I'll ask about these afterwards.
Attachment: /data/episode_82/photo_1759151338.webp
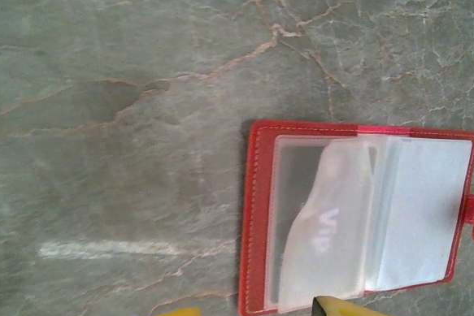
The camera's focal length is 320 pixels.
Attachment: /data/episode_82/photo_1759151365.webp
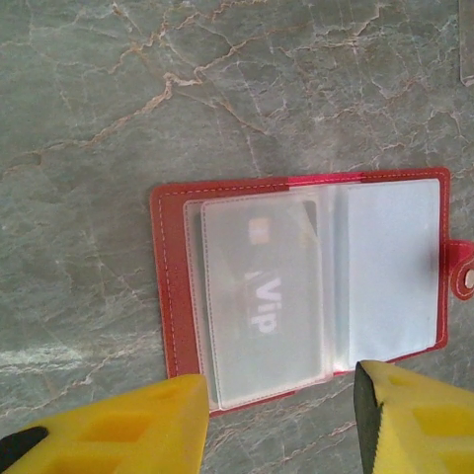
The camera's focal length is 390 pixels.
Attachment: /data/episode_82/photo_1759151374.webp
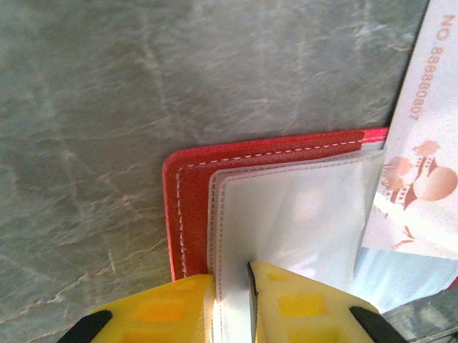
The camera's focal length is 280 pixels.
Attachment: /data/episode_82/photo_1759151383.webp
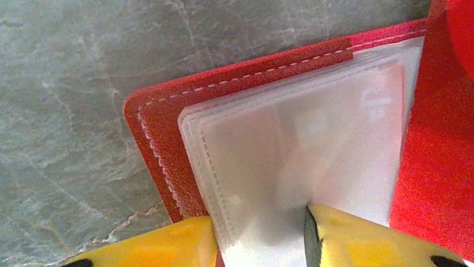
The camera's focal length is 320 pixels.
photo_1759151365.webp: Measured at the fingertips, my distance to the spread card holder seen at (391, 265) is twelve centimetres.
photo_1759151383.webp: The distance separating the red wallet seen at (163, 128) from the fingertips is four centimetres.
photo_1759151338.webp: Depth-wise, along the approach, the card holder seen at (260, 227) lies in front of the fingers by seven centimetres.
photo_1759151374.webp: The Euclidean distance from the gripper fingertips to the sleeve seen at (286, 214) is three centimetres.
